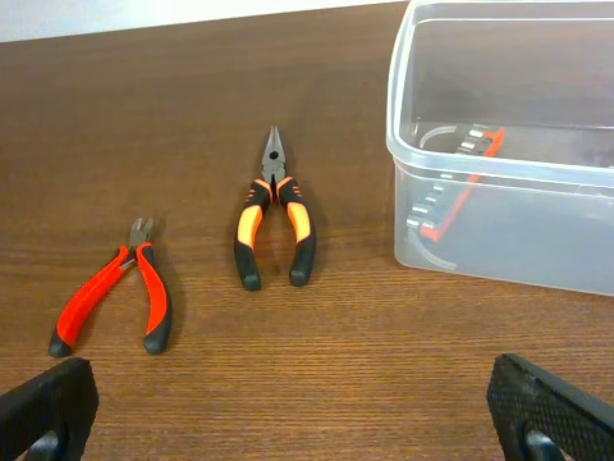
Is distance camera to point (x=179, y=24) smaller than 70 cm?
[A] No [B] Yes
Answer: B
From where the camera stands, is point (x=76, y=240) or point (x=397, y=195) closer?
[A] point (x=76, y=240) [B] point (x=397, y=195)
Answer: B
Please compute the straight-line distance between point (x=76, y=240) and point (x=549, y=405).
[A] 32 cm [B] 67 cm
Answer: A
From where this photo was taken, how far away is point (x=583, y=374)?
[A] 11 cm [B] 5 cm [C] 42 cm [D] 21 cm
Answer: D
